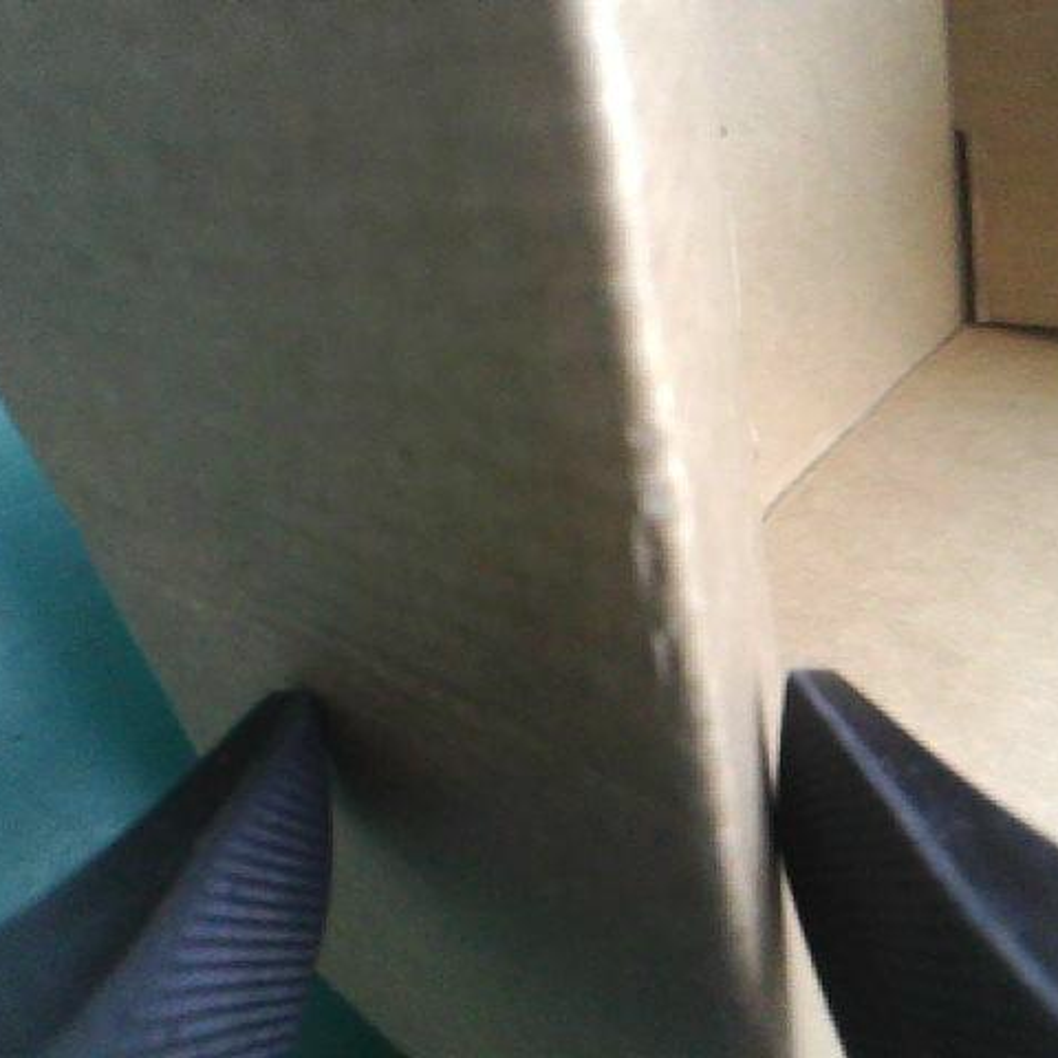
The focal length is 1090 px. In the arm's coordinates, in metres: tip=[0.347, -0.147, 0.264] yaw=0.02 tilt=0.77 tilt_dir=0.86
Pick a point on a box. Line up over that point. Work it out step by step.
Box: pixel (397, 331)
Spot straight below the gripper: (554, 760)
Error right in the picture ~ -0.036 m
Error up in the picture ~ 0.033 m
Picture right, in the arm's axes = (cos(yaw), sin(yaw)) = (cos(0.02), sin(0.02)) = (1.000, 0.020)
Picture up, in the arm's axes = (-sin(yaw), cos(yaw)) = (-0.020, 1.000)
Move = error right * picture right + error up * picture up = -0.036 * (1.000, 0.020) + 0.033 * (-0.020, 1.000) = (-0.037, 0.032) m
Goal = tip + move = (0.347, -0.147) + (-0.037, 0.032) = (0.310, -0.115) m
Length of the move = sqrt((-0.037)**2 + 0.032**2) = 0.049 m
Lined up already (within 0.02 m)? 0.049 >= 0.02, so no
